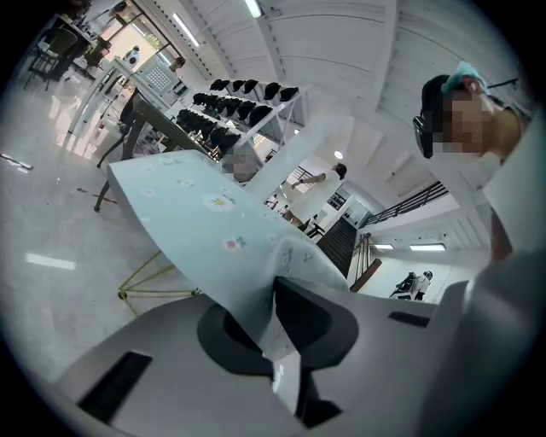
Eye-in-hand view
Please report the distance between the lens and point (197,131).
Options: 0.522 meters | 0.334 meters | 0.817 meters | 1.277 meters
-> 1.277 meters
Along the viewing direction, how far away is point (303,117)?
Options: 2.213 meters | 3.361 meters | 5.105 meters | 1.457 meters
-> 1.457 meters
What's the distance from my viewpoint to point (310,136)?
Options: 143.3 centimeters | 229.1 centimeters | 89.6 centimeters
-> 143.3 centimeters
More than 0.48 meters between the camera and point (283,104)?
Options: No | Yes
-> Yes
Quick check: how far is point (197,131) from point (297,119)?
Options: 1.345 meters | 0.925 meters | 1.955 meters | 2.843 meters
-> 1.345 meters
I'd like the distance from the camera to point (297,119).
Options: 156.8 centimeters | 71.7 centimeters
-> 156.8 centimeters
